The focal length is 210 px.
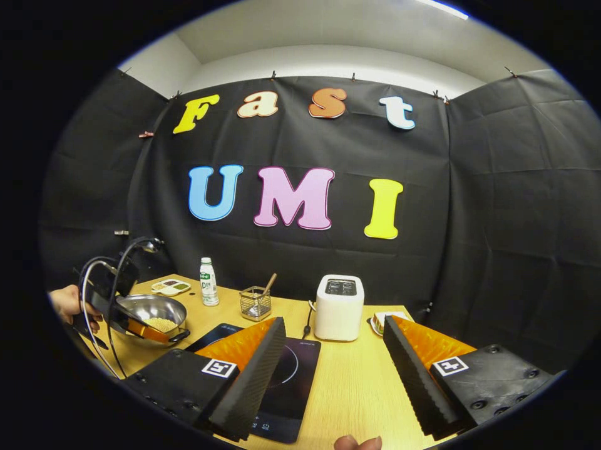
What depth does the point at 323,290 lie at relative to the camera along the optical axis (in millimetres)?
496

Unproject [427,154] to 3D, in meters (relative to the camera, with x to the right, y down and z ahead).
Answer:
(0.657, -0.440, 0.855)

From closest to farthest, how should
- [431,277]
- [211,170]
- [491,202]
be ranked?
1. [491,202]
2. [431,277]
3. [211,170]

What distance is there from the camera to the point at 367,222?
896 millimetres

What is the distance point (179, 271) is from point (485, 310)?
1575 millimetres

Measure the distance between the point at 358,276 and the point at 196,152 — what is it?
3.746ft

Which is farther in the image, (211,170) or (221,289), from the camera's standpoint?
(211,170)

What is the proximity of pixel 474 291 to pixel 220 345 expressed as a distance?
102.0 centimetres

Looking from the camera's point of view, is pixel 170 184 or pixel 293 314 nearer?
pixel 293 314

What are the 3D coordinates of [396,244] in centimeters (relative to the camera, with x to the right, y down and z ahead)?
(45.6, 10.7, 87.6)

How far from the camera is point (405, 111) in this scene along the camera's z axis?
873 millimetres

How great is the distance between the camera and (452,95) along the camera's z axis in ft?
2.800

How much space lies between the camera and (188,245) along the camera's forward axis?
97.9 cm

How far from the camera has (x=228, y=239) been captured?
0.976 m

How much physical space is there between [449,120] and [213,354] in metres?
1.499

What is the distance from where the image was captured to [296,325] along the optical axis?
55.2 centimetres

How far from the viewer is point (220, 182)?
97.3cm

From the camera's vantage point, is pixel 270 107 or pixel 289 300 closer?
pixel 289 300

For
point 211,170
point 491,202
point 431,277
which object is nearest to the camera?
point 491,202

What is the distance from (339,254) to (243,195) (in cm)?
56.7

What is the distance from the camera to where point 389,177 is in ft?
2.891

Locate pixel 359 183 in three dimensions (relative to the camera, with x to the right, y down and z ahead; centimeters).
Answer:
(27.4, -22.6, 90.0)

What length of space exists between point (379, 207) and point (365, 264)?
312 millimetres
